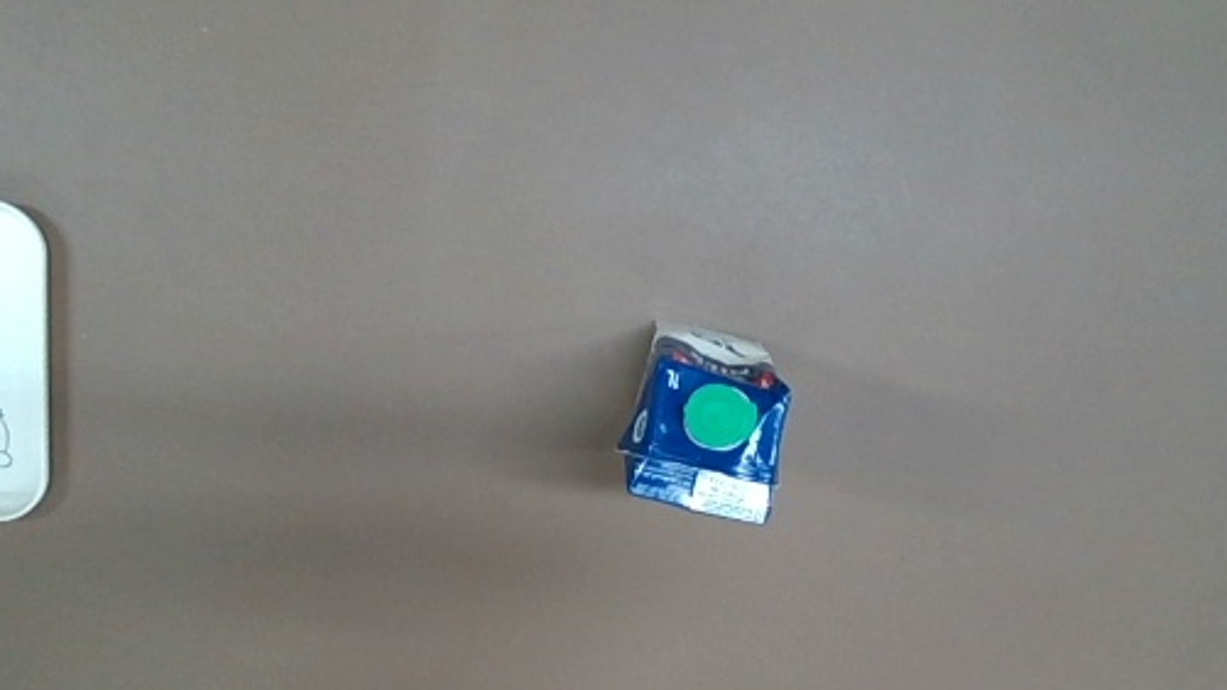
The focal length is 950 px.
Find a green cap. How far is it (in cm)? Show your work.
Location: (718, 412)
Edge pixels: (684, 417), (757, 417)
Size in pixels = 757 - 684 = 73 px
Actual size ≈ 3.6 cm
Depth = focal length · actual size / size in pixels = 950 · 3.6 / 73 = 46.8 cm
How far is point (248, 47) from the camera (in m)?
0.62
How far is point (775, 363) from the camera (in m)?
0.67
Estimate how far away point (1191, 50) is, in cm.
63.7
